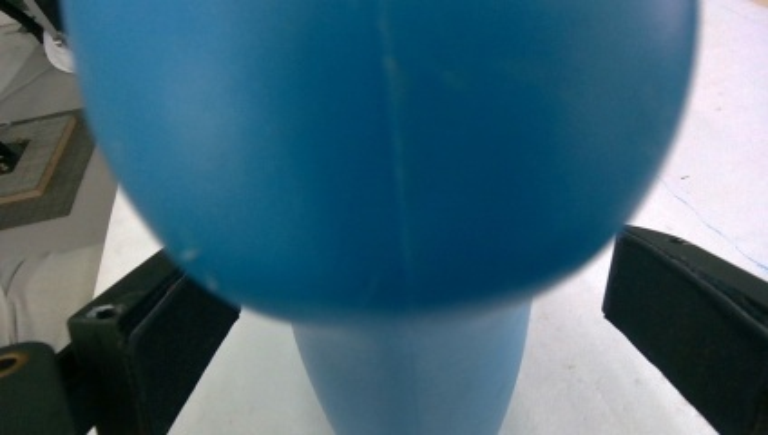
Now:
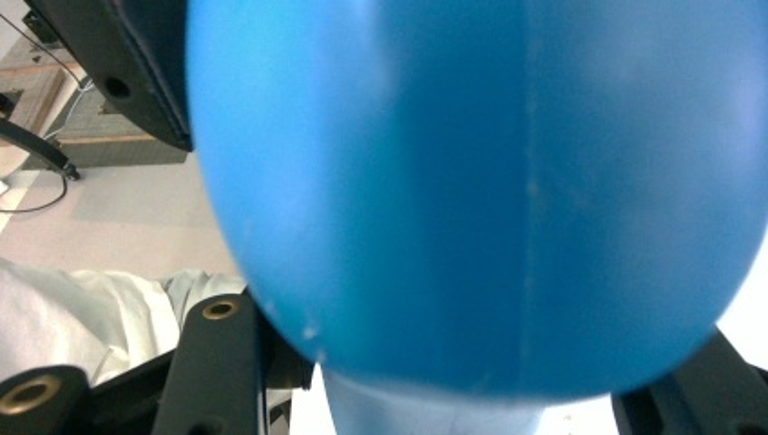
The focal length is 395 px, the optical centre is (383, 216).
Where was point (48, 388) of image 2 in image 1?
on the gripper
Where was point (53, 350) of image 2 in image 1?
out of view
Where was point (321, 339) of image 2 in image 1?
on the gripper
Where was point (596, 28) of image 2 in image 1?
out of view
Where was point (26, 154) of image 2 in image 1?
out of view
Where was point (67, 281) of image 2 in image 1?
out of view
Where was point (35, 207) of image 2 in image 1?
out of view
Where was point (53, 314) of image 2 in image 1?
out of view
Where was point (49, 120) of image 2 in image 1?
out of view
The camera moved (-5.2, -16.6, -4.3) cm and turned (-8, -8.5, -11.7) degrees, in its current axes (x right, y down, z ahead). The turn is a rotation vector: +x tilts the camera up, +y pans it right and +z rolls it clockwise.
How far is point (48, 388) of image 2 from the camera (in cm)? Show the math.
Same point in image 1: it moves with the camera, so can't triangulate
Depth by eye: about 6.2 cm
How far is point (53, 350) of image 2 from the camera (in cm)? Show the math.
Same point in image 1: out of view, so can't triangulate
Depth by eye: about 33.0 cm
